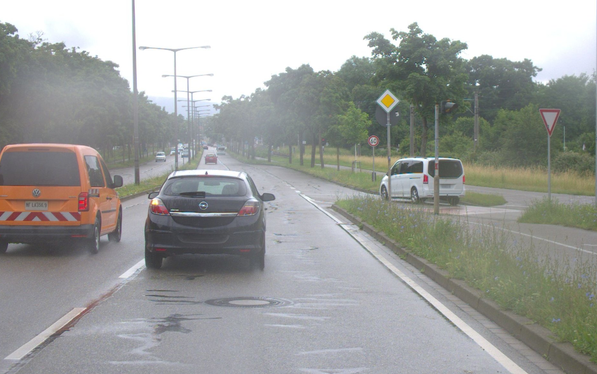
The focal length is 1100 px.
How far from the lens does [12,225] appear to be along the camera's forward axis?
653 inches

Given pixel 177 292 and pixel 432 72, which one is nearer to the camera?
pixel 177 292

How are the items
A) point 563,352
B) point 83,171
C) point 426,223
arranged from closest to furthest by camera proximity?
point 563,352, point 83,171, point 426,223

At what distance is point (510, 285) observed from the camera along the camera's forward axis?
1164 cm

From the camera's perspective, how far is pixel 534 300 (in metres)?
10.6

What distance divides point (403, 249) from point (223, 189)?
234 inches

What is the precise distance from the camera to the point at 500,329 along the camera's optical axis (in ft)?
34.7

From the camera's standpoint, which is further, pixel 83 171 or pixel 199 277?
pixel 83 171

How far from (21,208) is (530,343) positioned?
934 cm

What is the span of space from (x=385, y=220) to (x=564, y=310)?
14.7m

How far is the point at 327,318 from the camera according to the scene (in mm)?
10920

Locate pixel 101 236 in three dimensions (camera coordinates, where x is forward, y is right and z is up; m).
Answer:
(16.89, -3.03, -0.75)

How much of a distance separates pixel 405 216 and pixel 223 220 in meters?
7.93

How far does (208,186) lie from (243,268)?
2.12 meters

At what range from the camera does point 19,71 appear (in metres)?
72.5

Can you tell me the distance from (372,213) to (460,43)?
26.9 m

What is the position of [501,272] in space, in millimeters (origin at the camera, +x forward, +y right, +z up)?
(12586, 2330, -974)

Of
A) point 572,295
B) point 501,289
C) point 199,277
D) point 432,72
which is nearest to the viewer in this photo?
point 572,295

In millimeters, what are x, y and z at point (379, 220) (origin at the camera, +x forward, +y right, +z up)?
(26046, 1933, -790)

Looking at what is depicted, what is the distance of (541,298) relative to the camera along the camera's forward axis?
34.7 ft

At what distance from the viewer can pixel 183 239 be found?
1443 centimetres

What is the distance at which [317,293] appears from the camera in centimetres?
1299

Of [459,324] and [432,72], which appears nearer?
[459,324]
